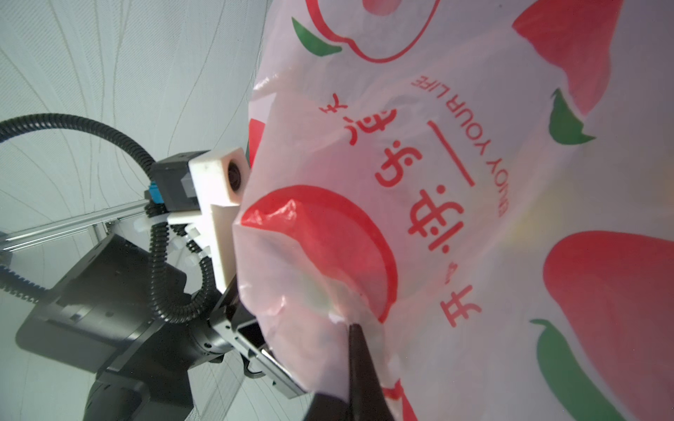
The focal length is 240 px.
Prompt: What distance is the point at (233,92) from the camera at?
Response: 55.3 cm from the camera.

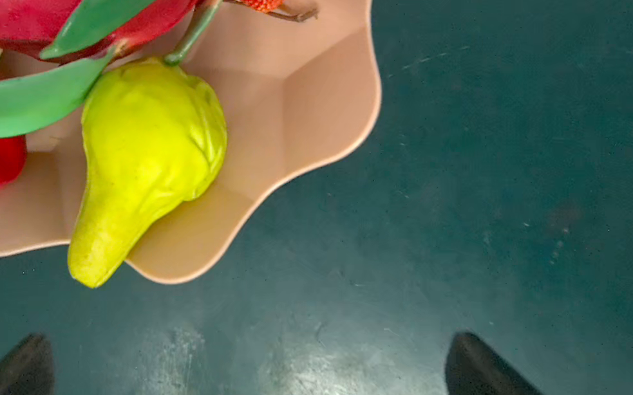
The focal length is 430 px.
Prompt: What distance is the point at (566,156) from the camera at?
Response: 26.8 cm from the camera.

